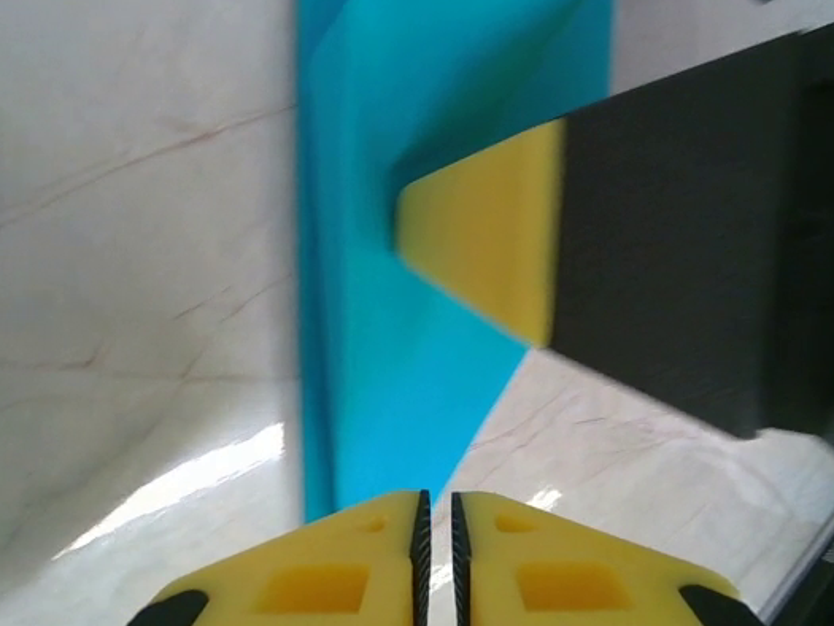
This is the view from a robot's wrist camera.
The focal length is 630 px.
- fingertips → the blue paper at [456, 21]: 9.8 centimeters
